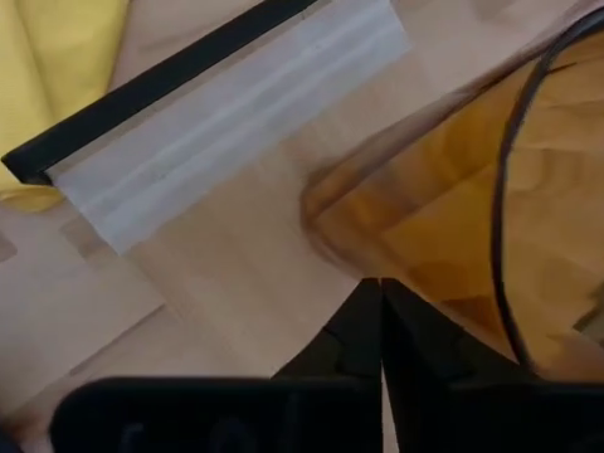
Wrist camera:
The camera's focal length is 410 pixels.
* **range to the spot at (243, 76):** 8 inches
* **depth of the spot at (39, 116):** 12 inches
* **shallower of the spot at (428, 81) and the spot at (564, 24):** the spot at (428, 81)
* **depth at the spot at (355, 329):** 3 inches
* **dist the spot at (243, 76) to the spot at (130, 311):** 9 inches
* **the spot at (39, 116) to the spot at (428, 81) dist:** 10 inches
